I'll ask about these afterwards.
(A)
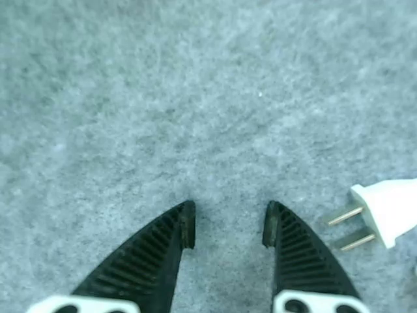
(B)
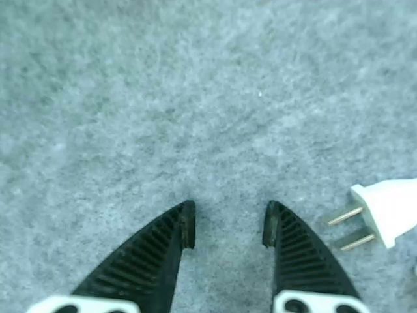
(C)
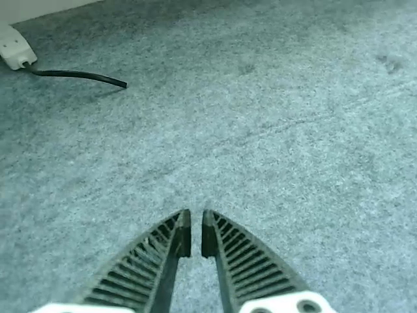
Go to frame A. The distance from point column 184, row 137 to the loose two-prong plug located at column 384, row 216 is 0.10 m.
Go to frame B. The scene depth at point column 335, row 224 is 0.15 m.
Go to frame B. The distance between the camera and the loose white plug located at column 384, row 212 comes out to 0.13 m.
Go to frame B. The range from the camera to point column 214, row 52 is 0.14 m.
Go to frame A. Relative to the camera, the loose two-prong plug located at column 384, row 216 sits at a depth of 0.13 m.
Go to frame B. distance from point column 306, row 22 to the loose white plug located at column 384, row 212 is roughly 0.09 m
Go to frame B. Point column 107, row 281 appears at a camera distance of 0.08 m.
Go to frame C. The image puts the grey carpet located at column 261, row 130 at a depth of 0.24 m.
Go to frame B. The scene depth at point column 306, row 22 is 0.13 m.
